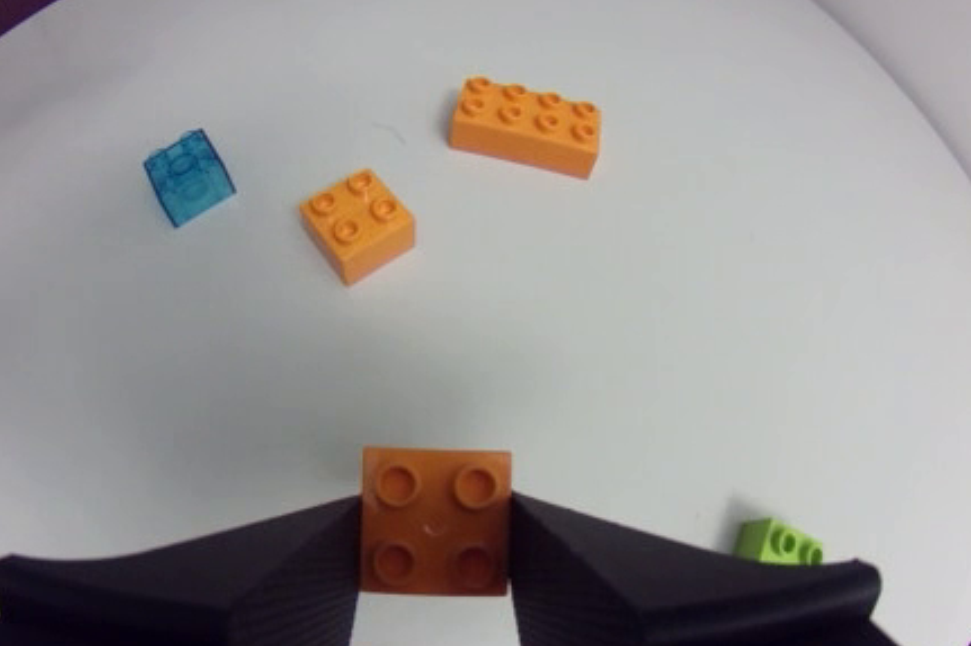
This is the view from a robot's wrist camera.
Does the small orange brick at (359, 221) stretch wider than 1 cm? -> Yes
